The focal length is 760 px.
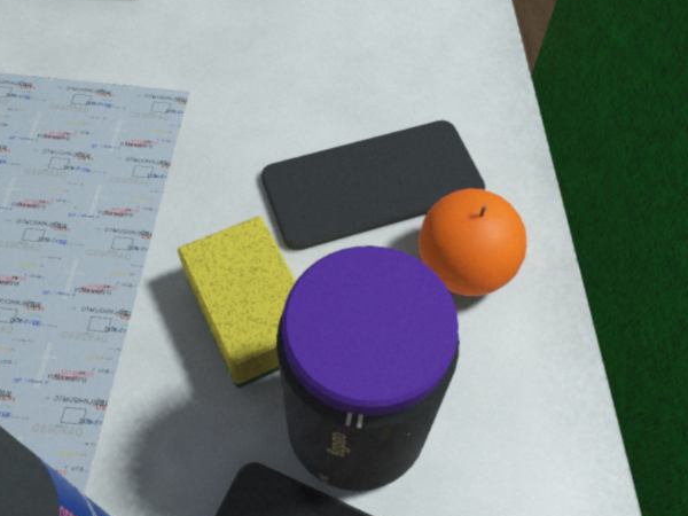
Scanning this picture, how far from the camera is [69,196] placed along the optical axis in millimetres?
521

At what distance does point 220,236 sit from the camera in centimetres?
46.3

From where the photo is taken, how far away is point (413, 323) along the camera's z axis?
1.058 feet

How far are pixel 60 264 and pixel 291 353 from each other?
9.61 inches

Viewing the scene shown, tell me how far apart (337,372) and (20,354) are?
0.246 meters

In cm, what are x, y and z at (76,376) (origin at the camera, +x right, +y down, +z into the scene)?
(-16.0, 7.1, 45.8)

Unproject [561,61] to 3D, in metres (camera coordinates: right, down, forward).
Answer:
(0.413, -0.374, 1.428)

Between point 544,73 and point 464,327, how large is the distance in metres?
1.178

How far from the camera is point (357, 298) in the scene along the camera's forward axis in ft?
1.075

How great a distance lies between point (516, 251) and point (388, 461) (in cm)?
15.3

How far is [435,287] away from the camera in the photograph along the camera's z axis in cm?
33.1

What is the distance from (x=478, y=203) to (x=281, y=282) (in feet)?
0.417

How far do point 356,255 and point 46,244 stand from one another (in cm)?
25.8

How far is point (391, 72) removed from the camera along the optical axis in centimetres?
58.5

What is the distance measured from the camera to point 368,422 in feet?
1.047

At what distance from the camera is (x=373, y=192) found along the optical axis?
0.519 meters

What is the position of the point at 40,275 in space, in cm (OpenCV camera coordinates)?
(-19.3, 1.1, 49.0)

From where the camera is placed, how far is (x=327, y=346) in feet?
1.038
